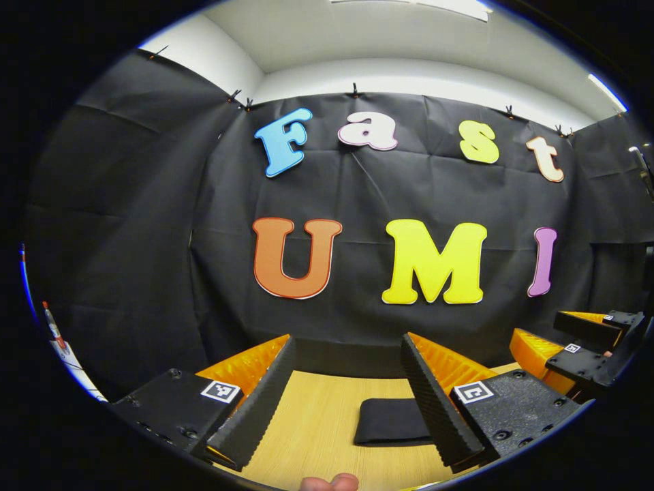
Measured from the camera, the surface at column 404, row 292 is 583 millimetres away.
The segment joining the surface at column 201, row 154 and the surface at column 220, row 189 has a length of 208 millimetres.
Relative to the camera, the surface at column 412, row 294 sits at a depth of 581 millimetres.
From the lens, the surface at column 201, row 154 is about 686 millimetres away.
In camera coordinates, the surface at column 220, row 189 has a depth of 706 millimetres.
